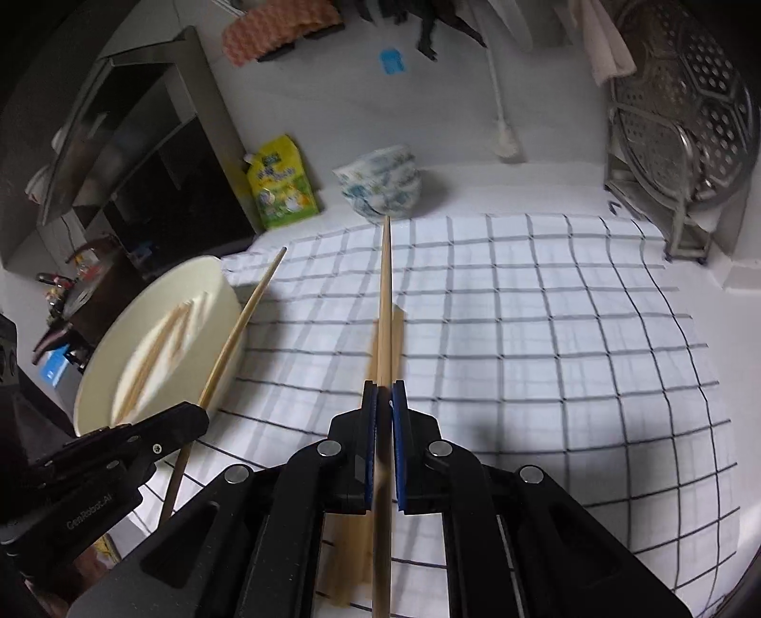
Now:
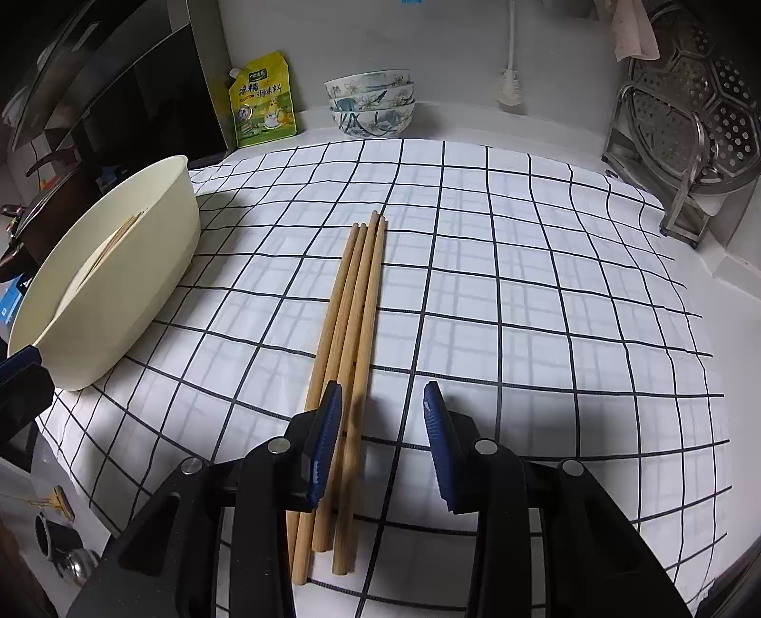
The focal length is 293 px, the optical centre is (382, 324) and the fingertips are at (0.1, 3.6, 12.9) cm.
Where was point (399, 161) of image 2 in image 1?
[411, 244]
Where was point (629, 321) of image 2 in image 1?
[626, 373]
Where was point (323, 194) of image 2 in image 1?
[347, 287]
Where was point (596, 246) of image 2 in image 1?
[595, 300]
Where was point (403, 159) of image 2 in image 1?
[414, 242]
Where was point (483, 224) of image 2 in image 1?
[489, 302]
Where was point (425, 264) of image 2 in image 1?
[440, 353]
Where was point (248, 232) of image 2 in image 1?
[287, 328]
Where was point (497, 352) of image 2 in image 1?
[498, 425]
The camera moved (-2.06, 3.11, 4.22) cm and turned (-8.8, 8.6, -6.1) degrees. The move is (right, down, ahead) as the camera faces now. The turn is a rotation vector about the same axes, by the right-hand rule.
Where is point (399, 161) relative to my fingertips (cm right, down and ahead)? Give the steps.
Match in image 1: (411, 244)
Lens distortion: too large to triangulate
Depth by eye ≈ 28.5 cm
Right of the camera ≈ 1.9 cm
Down from the camera ≈ -17.8 cm
Offset = (right, down, depth) - fingertips = (1.9, -17.8, 28.5) - (0.1, 3.6, 12.9) = (1.8, -21.4, 15.6) cm
Between the fingers? no
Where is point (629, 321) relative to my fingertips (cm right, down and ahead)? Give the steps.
Match in image 1: (626, 373)
Lens distortion: too large to triangulate
Depth by eye ≈ 15.5 cm
Right of the camera ≈ 17.9 cm
Down from the camera ≈ -0.2 cm
Offset = (right, down, depth) - fingertips = (17.9, -0.2, 15.5) - (0.1, 3.6, 12.9) = (17.8, -3.8, 2.6) cm
Between the fingers? no
